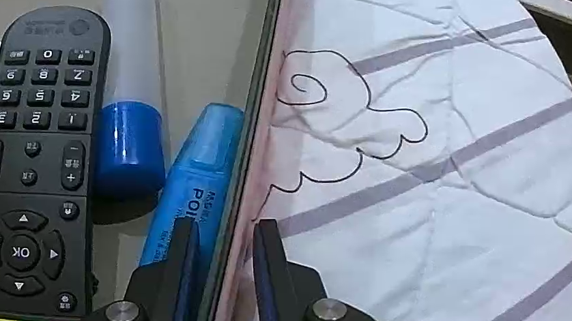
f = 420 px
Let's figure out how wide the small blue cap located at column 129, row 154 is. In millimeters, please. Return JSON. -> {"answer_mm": 23}
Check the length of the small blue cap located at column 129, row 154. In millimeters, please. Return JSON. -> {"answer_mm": 34}
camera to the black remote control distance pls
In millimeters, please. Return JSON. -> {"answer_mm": 119}
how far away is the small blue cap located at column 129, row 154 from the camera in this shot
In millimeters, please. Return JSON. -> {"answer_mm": 136}
